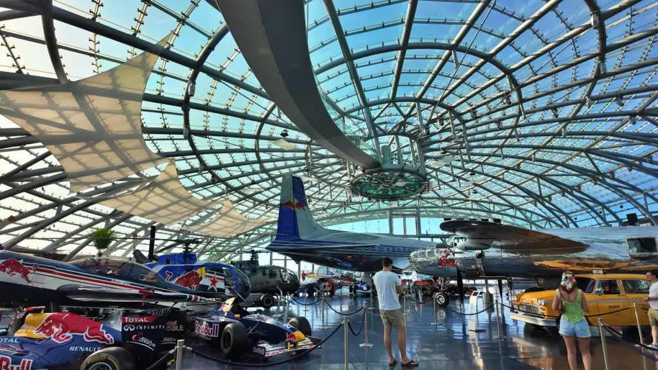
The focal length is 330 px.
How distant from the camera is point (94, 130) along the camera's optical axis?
13.8 m

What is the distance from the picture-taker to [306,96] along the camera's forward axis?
46.5ft

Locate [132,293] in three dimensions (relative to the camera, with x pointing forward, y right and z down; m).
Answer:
(10.01, -5.93, 3.28)

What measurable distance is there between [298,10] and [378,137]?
20.7 meters

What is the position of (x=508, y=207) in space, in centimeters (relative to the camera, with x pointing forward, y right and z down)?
(5738, 3102, 394)

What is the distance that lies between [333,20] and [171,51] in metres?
8.31

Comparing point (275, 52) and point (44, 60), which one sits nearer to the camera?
point (275, 52)

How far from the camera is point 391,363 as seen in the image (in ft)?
24.2

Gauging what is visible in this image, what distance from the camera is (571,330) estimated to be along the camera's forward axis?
6.05 m

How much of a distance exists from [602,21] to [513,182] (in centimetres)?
3311

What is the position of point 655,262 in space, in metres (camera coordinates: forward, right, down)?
(14.98, 14.73, 3.49)

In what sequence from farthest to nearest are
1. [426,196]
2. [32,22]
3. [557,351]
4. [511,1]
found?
[426,196]
[511,1]
[32,22]
[557,351]

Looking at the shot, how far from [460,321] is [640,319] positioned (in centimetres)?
577

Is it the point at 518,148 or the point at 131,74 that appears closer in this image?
the point at 131,74

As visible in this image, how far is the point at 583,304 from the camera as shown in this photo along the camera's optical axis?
6000mm

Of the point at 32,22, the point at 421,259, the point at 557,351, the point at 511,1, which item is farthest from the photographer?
the point at 421,259

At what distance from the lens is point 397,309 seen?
24.4 feet

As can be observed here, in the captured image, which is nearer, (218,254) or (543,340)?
(543,340)

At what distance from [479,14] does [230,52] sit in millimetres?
12985

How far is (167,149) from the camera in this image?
89.2ft

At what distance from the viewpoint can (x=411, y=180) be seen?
27547 millimetres

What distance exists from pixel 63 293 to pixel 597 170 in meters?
49.0

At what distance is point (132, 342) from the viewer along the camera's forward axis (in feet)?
20.1
